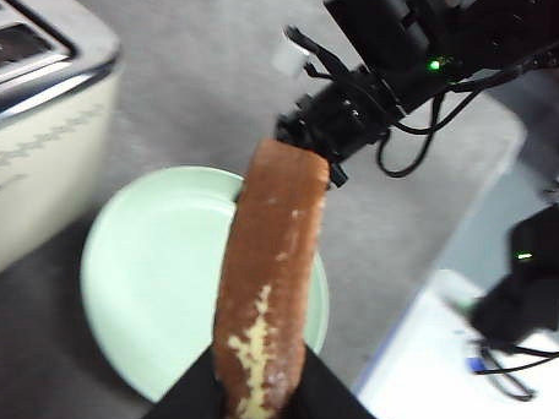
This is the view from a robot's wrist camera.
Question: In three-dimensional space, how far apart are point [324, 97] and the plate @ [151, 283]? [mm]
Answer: 212mm

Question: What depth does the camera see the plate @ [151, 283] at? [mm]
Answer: 464mm

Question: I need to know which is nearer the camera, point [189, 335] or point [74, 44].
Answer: point [74, 44]

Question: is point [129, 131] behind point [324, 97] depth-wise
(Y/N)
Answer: Y

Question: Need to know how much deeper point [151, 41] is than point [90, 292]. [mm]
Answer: 349mm

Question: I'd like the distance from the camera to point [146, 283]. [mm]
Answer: 461mm

